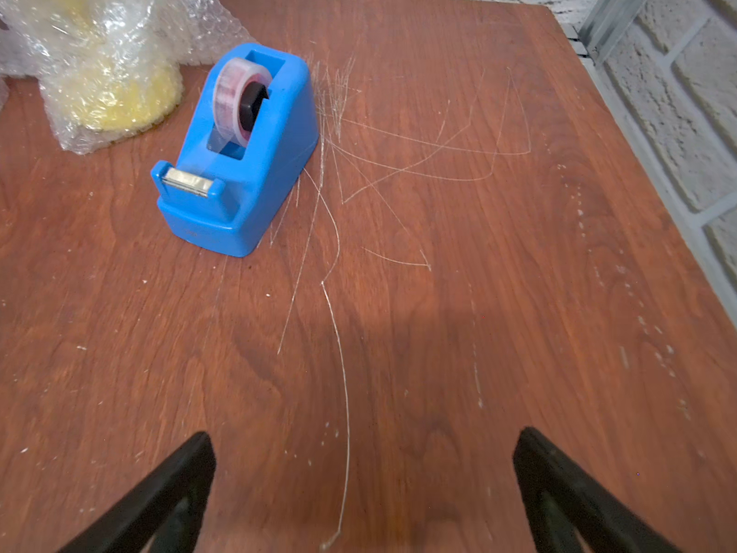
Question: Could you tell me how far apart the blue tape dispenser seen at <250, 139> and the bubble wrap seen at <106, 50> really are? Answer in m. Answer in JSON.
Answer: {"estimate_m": 0.100}

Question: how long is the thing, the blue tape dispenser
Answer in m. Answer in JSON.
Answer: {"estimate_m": 0.118}

